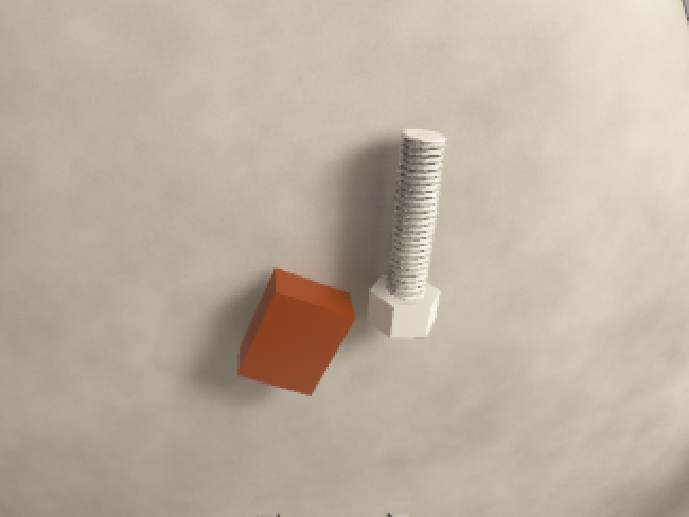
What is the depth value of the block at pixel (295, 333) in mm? 196 mm
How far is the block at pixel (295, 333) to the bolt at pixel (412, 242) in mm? 57 mm
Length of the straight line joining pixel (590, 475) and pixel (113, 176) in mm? 338 mm
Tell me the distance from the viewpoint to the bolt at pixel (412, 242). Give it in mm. 184 mm
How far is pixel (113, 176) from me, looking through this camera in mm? 176 mm
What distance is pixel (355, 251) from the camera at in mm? 204 mm
